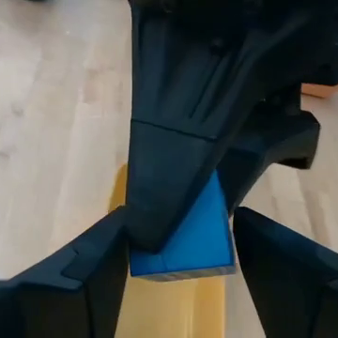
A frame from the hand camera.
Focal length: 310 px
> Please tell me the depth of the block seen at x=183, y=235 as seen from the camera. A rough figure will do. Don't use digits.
nine centimetres
